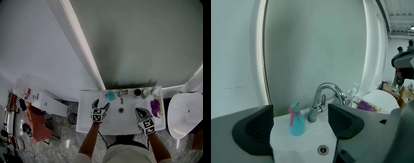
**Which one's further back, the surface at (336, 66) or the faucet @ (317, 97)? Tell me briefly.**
The surface at (336, 66) is deeper.

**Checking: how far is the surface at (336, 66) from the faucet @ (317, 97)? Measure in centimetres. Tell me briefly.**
It comes to 44.7 centimetres.

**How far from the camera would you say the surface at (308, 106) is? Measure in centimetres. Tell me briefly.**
Approximately 62.9 centimetres.

